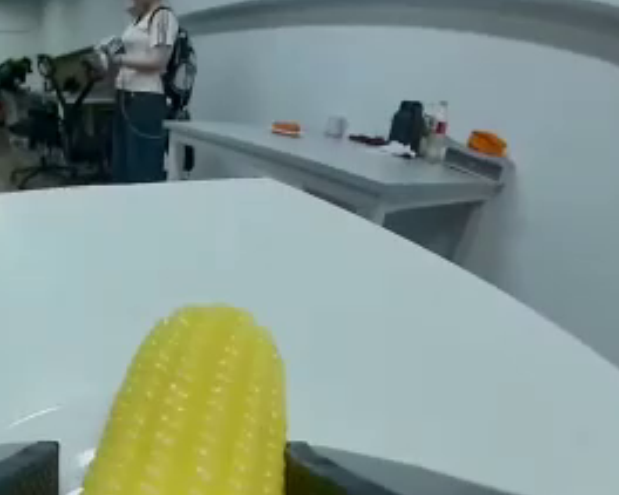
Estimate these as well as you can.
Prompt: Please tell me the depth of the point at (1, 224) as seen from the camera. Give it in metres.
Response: The depth is 0.260 metres.

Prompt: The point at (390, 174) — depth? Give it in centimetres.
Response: Estimated at 94.2 centimetres.

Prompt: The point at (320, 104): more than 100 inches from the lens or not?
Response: No

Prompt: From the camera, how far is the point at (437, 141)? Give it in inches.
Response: Depth: 60.4 inches.

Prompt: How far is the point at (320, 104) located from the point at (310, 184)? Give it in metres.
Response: Estimated: 1.334 metres.

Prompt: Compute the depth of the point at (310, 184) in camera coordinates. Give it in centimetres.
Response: 96.2 centimetres.

